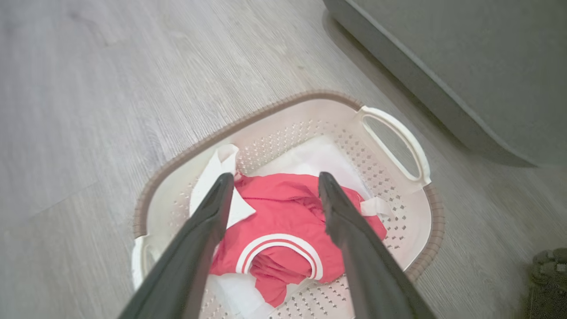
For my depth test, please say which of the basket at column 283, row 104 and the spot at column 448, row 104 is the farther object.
the spot at column 448, row 104
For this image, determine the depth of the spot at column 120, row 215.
36.0 cm
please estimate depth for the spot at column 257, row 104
45.3 cm
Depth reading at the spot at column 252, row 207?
27.8 cm
